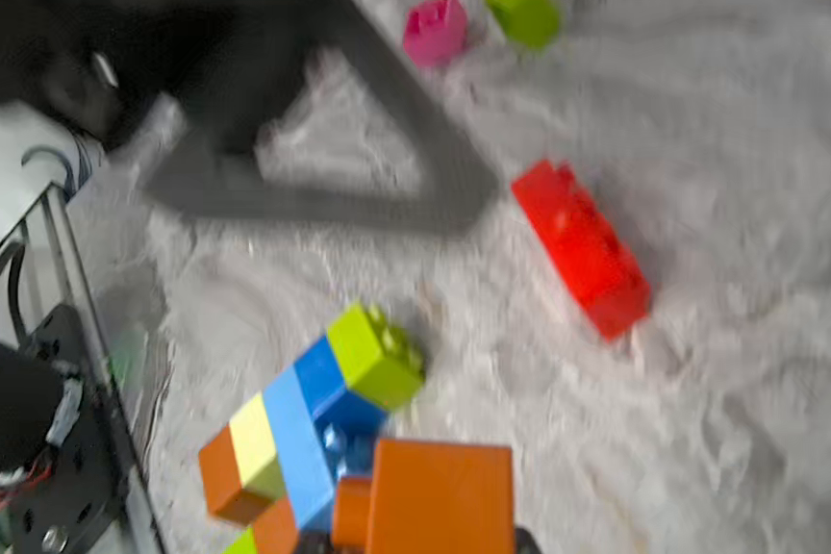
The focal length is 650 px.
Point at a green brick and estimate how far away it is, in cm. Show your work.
Location: (382, 363)
Edges: (336, 321), (414, 395)
Size in pixels = sqrt((414 - 336)^2 + (395 - 321)^2) = 108 px
True size: about 4.4 cm
Distance = focal length * true size / size in pixels = 650 * 4.4 / 108 = 26.5 cm
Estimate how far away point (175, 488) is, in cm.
32.9
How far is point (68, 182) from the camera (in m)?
0.65
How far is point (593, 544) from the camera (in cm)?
20.7
